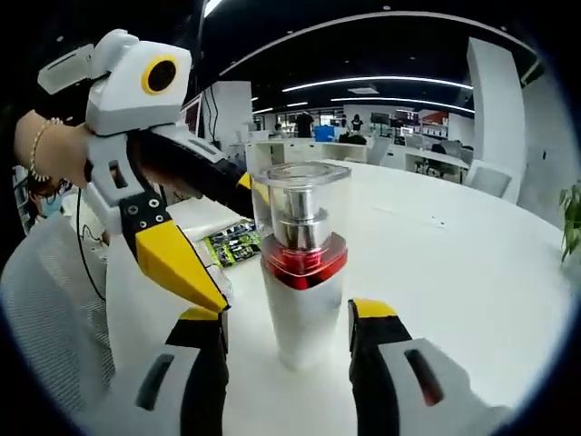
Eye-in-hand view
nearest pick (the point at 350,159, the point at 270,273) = point at 270,273
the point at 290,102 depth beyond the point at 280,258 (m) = 5.00
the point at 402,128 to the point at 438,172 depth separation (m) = 1.58
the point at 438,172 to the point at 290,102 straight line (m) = 4.55
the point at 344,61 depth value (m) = 3.05
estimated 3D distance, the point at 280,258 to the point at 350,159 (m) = 2.90
